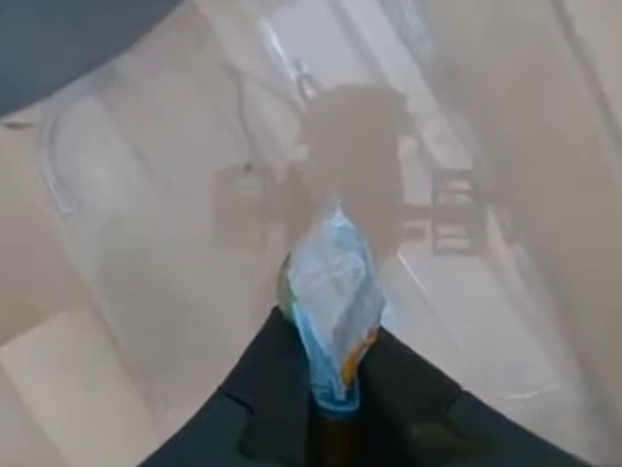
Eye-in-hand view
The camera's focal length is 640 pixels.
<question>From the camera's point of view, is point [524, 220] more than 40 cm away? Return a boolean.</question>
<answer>False</answer>
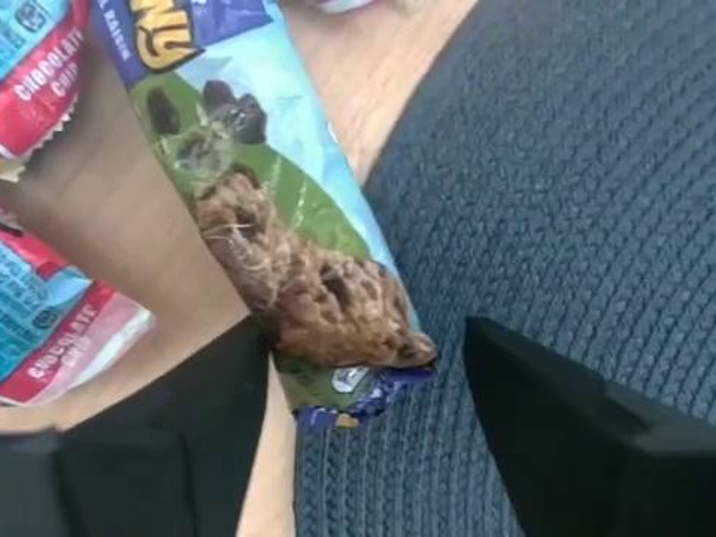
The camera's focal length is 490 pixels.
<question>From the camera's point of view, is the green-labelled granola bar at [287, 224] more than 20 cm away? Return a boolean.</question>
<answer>False</answer>
